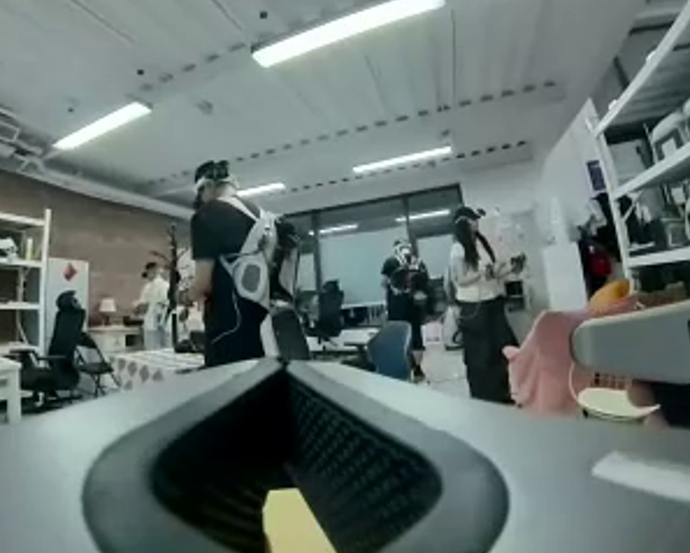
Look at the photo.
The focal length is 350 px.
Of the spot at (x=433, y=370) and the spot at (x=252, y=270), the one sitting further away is the spot at (x=433, y=370).
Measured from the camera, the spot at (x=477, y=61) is 2.64 meters away.
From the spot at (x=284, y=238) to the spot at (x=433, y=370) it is 3.07 meters.
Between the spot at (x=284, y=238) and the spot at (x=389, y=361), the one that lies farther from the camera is the spot at (x=389, y=361).
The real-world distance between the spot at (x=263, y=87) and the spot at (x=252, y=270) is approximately 1.99 meters.
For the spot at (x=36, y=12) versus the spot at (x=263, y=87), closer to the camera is the spot at (x=36, y=12).
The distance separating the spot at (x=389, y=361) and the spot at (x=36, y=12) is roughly 3.24 meters.
